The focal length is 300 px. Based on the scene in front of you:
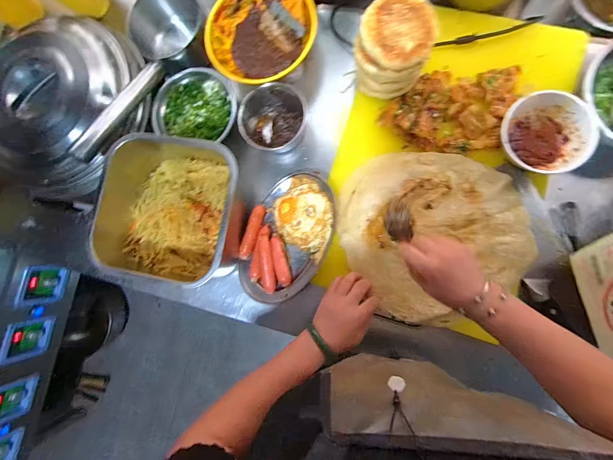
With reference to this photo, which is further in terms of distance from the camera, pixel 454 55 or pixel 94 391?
pixel 94 391

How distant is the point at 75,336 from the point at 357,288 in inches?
48.91

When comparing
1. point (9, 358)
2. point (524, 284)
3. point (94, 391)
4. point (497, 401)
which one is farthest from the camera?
point (94, 391)

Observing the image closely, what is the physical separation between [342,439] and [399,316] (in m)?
0.318

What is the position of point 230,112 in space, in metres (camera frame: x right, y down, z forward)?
(-0.143, -0.220, 0.570)

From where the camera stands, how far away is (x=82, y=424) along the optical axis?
1277 millimetres

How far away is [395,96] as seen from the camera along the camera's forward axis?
54.1 cm

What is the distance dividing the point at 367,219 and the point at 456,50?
340 mm

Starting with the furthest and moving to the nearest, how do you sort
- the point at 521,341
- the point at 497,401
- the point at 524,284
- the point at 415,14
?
the point at 524,284, the point at 415,14, the point at 521,341, the point at 497,401

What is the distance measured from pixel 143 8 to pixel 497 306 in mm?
768

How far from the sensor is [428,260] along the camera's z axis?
15.22 inches

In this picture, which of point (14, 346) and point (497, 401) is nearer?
point (497, 401)

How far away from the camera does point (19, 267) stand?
90.7 centimetres

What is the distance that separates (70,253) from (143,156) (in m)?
0.764

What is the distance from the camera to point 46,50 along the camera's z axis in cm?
59.1

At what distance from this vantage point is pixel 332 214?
0.532m

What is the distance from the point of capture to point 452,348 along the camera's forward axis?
1.696 ft

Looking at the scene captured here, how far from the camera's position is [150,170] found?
0.596 metres

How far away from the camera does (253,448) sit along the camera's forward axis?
306 mm

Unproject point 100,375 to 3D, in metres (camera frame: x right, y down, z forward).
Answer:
(-0.902, 0.636, 1.333)

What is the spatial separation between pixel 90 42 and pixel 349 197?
0.582 meters

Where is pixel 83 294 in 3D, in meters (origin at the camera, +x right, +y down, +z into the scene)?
(-0.863, 0.251, 1.177)

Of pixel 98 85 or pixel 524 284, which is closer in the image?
pixel 524 284
